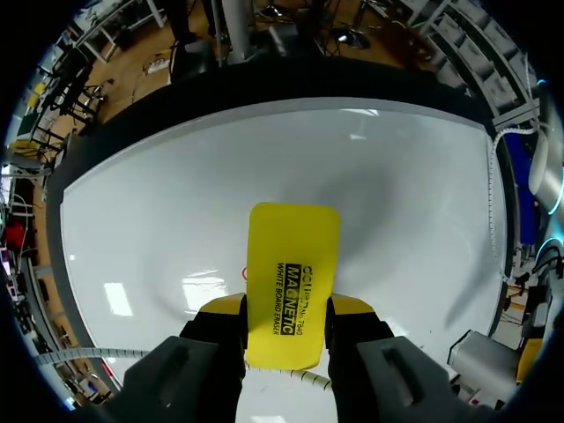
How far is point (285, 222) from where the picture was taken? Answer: 3.8 inches
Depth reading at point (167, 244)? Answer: 6.0 inches
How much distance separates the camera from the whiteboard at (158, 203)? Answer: 6.0 inches
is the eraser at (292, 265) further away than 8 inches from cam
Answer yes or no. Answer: no
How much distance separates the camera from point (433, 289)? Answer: 6.5 inches
